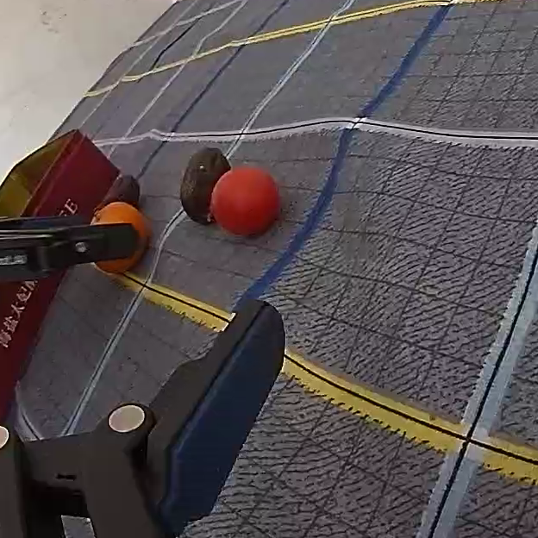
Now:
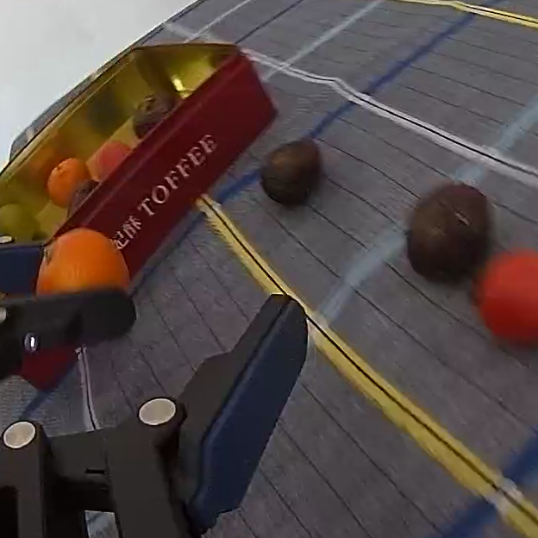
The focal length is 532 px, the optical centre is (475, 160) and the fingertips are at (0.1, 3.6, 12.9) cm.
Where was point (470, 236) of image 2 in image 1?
[212, 178]
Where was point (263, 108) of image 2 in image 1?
[108, 171]
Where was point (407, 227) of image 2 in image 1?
[180, 194]
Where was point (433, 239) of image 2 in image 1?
[190, 191]
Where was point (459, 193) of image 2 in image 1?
[203, 154]
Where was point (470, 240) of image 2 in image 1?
[213, 181]
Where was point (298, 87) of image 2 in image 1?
[131, 148]
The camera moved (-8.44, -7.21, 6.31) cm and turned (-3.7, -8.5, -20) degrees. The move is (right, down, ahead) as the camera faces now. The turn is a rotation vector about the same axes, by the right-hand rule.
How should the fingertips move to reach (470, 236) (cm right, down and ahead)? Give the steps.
In image 1: (212, 178)
Lens distortion: noticeable, but triangulation still works here
Corrected for the turn = (212, 178) rotated by (3.7, 8.5, 20) degrees = (316, 71)
Disparity in y = 71 - 236 = -165 px
Pixels from centre = 71 - 160 = -89 px
Depth = (focal length * move down - pixels from centre * move ahead) / disparity = (532 * (-7.21) - (-89) * 6.31) / (-165) = (-3835.72 - (-561.59)) / (-165) = -3274.13 / (-165) = 19.8 cm
Right of the camera = (x - centre x) * depth / focal length = (470 - 475) * 19.8 / 532 = -0.2 cm
Down from the camera = (y - centre y) * depth / focal length = (236 - 160) * 19.8 / 532 = 2.8 cm
From the fingertips = (right, down, depth) - fingertips = (-0.2, 2.8, 19.8) - (0.1, 3.6, 12.9) = (-0.3, -0.8, 6.9) cm
Between the fingers? no
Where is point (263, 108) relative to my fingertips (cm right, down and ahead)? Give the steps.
In image 1: (108, 171)
Lens distortion: too large to triangulate
Estimated depth ≈ 31.1 cm
Right of the camera ≈ -13.2 cm
Down from the camera ≈ -3.3 cm
From the fingertips = (right, down, depth) - fingertips = (-13.2, -3.3, 31.1) - (0.1, 3.6, 12.9) = (-13.3, -6.9, 18.2) cm
Between the fingers? no
